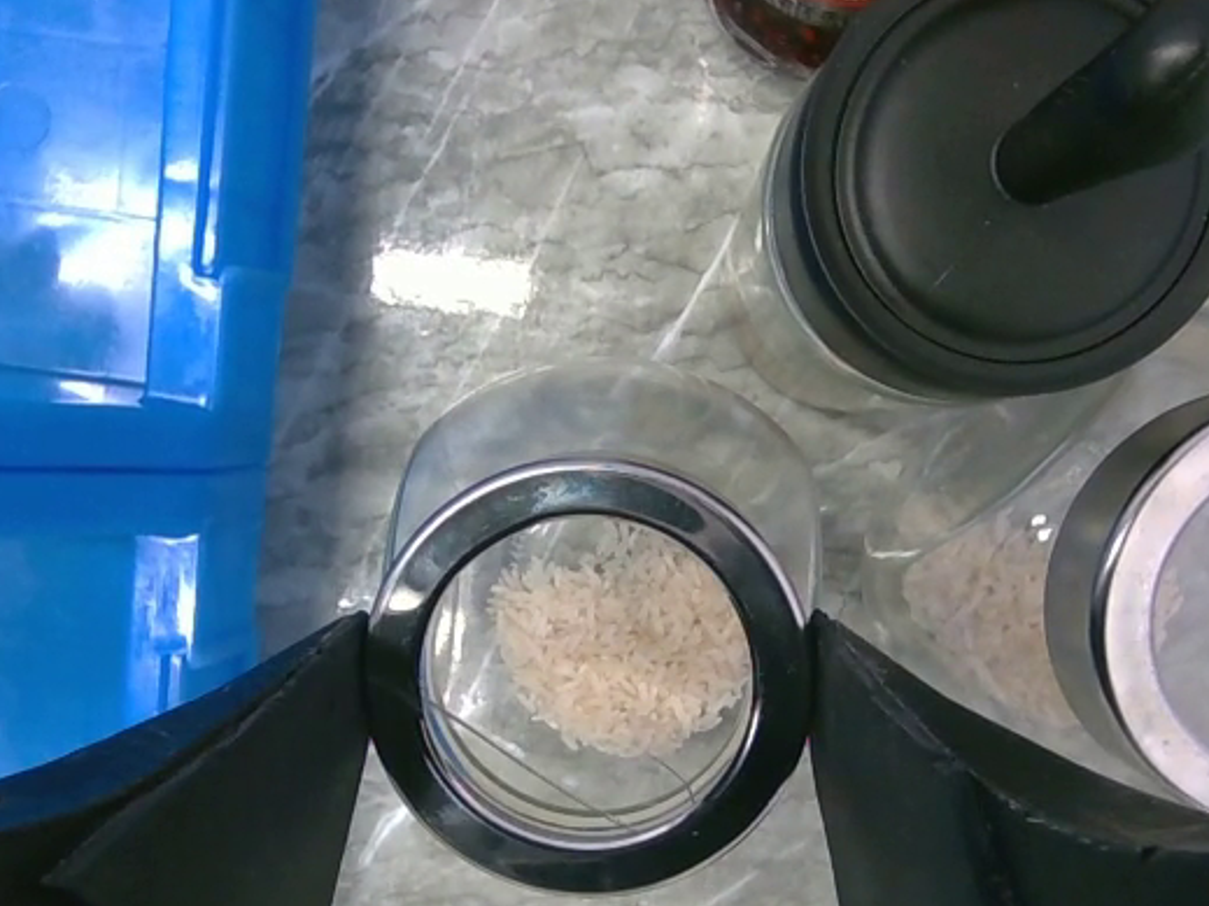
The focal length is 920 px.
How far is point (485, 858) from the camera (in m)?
0.142
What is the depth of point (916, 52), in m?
0.121
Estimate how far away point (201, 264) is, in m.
0.181
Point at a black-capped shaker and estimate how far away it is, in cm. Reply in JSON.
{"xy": [1009, 171], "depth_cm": 11.8}
